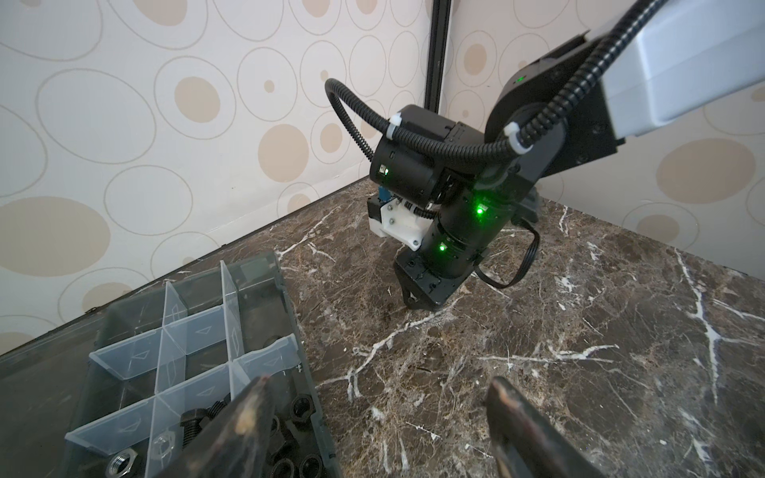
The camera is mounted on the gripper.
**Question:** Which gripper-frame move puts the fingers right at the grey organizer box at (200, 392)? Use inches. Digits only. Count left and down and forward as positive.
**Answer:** (+6.9, +6.2, +4.2)

